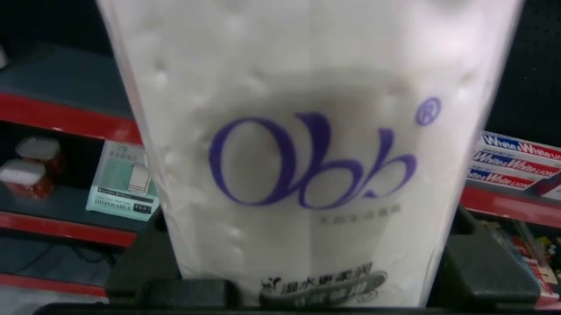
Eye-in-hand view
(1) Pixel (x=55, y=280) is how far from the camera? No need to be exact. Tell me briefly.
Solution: 933 mm or so.
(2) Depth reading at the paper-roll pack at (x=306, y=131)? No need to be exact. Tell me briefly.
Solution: Looks like 48 mm.
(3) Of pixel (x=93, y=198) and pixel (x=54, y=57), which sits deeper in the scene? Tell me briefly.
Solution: The more distant is pixel (x=93, y=198).
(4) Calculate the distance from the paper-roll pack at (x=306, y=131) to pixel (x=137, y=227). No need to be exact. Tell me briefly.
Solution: approx 778 mm
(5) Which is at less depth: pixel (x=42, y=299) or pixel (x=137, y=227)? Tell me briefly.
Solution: Looks like pixel (x=137, y=227).
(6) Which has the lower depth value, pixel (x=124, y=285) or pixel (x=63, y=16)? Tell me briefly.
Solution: The nearer one is pixel (x=124, y=285).
